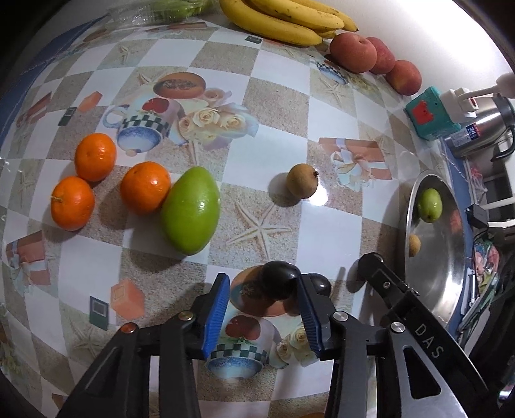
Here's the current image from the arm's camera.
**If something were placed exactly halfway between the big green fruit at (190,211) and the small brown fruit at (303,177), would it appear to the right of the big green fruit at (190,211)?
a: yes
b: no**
a

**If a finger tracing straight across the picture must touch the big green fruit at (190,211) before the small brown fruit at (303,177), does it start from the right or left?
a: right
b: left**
b

